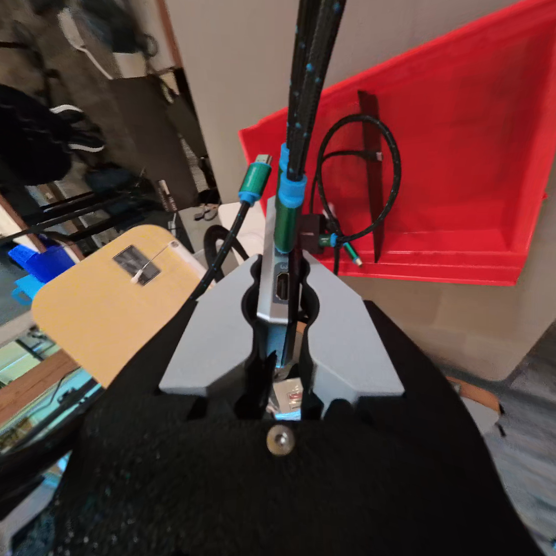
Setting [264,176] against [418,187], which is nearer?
[264,176]

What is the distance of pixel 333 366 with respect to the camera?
0.07 metres

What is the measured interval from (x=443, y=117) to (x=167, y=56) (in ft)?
1.45

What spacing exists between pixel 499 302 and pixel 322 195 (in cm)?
30.7

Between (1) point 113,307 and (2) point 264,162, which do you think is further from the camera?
(1) point 113,307

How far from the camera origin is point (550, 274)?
11.49 inches

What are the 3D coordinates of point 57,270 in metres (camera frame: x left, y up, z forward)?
(1.310, 0.046, 1.387)

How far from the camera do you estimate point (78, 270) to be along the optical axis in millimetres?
376

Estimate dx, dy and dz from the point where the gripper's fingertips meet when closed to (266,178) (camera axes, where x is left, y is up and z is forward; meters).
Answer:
(0.009, 0.055, 0.013)

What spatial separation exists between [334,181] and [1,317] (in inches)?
160.63

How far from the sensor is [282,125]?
0.30 meters

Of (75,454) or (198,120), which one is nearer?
(75,454)

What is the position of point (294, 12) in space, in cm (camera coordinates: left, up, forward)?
(-2.0, 31.8, 27.9)

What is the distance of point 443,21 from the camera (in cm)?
22.6

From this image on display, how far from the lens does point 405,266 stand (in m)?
0.30

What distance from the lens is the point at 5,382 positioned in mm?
4003

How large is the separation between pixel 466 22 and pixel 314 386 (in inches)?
13.86

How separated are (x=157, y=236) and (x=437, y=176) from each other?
44.5 centimetres

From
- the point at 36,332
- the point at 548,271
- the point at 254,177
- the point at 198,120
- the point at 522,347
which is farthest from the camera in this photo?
the point at 36,332

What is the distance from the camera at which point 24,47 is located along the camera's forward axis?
1623 mm

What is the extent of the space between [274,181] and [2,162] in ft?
4.84

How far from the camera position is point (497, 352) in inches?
15.19

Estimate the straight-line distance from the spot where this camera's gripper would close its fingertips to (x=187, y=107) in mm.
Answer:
454

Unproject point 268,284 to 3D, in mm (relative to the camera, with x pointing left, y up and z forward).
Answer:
(4, -3, 101)

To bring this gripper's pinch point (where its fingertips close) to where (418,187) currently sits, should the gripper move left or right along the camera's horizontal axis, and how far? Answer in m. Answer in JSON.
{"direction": "right", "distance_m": 0.187}

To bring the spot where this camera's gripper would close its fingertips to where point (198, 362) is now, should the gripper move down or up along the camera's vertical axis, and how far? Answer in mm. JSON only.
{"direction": "down", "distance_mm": 41}

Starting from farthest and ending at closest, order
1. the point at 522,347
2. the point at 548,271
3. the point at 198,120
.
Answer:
the point at 198,120, the point at 522,347, the point at 548,271
